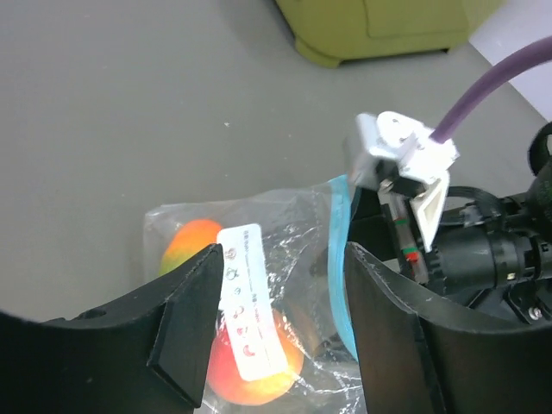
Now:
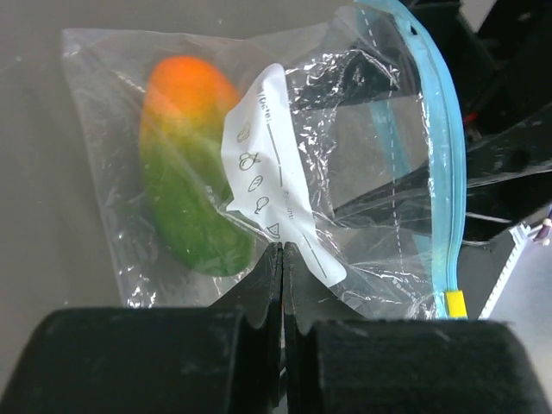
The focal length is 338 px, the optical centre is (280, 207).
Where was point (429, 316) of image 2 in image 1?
on the gripper
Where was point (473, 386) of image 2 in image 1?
on the gripper
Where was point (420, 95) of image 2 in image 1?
moved
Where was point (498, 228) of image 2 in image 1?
moved
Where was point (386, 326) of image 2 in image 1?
on the gripper
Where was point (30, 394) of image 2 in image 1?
on the gripper
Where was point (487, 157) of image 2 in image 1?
moved
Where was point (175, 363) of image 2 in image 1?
on the gripper
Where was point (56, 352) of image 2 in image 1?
on the gripper
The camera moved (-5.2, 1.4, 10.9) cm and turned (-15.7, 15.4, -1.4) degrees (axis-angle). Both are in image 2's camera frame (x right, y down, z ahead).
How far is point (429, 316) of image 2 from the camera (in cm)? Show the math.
In image 1: it moves with the camera, so can't triangulate
Depth ≈ 3.4 cm
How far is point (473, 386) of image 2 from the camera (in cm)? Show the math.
In image 1: it moves with the camera, so can't triangulate
Depth ≈ 3.0 cm
